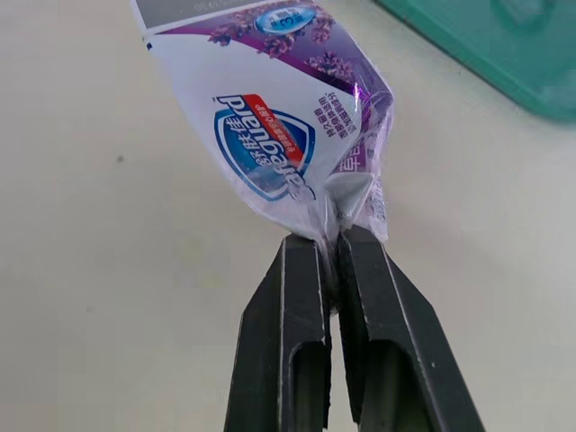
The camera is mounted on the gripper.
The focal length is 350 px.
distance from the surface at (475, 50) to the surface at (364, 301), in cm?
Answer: 23.4 cm
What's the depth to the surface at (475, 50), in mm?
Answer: 229 mm
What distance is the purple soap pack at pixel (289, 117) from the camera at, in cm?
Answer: 12.0 cm
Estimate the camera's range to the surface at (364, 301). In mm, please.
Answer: 63 mm
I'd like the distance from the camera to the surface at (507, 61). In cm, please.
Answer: 23.1 cm
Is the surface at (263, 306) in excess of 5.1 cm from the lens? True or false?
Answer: true
